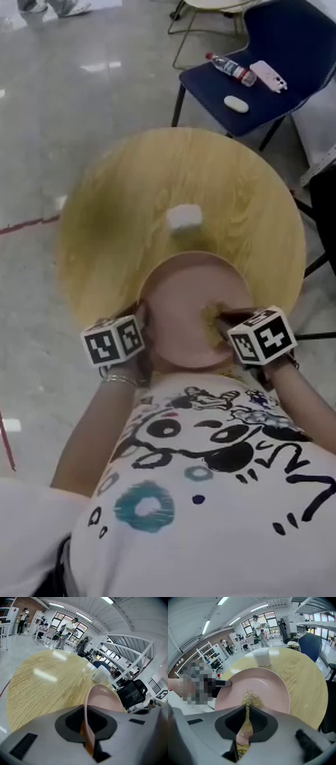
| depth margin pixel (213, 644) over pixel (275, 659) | 2605 mm |
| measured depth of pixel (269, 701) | 132 mm |
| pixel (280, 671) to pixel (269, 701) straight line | 137 mm |
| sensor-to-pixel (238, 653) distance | 3575 mm |
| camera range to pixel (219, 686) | 172 mm |
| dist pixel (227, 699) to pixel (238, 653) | 4212 mm |
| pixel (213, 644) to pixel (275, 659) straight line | 5160 mm |
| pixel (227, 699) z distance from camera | 186 mm |
